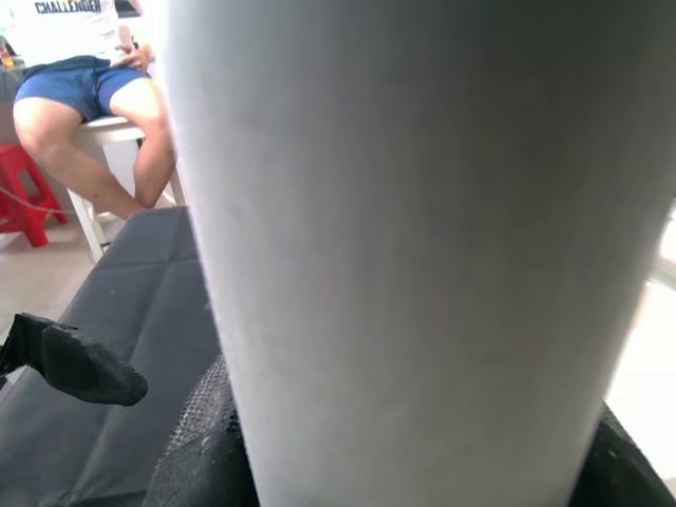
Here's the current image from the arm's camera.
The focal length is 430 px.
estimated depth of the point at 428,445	6.0 cm
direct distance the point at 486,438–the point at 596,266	2.8 cm
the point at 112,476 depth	30.2 cm
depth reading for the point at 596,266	5.1 cm
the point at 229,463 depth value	6.2 cm
